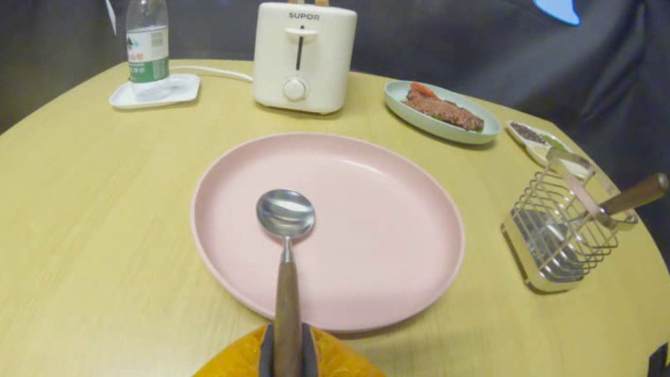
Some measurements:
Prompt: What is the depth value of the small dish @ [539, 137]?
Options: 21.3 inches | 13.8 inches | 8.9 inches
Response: 21.3 inches

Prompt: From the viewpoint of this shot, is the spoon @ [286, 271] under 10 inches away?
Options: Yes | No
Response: Yes

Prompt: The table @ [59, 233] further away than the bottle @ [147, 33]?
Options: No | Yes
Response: No

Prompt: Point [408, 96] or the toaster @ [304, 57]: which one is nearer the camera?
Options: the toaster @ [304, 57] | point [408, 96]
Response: the toaster @ [304, 57]

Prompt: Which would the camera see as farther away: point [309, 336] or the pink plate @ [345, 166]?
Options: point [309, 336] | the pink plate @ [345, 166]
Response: the pink plate @ [345, 166]

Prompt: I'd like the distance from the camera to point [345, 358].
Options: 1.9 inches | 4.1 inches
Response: 4.1 inches

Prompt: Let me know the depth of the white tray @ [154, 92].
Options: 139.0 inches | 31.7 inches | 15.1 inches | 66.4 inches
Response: 15.1 inches

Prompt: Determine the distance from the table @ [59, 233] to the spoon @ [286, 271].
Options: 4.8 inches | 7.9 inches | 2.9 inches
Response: 7.9 inches

